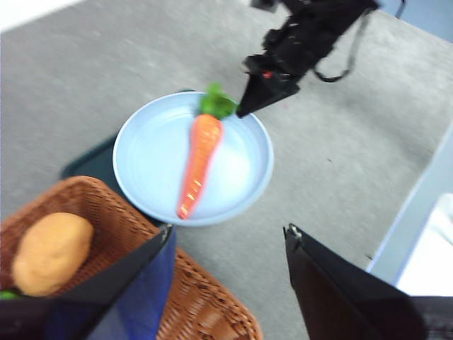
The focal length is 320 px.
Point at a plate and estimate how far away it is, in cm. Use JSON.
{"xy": [241, 177], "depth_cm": 47.6}
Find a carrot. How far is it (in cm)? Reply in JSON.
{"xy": [200, 159], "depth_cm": 45.1}
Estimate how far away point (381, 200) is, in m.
0.493
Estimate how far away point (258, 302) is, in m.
0.390
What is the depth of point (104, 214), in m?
0.398
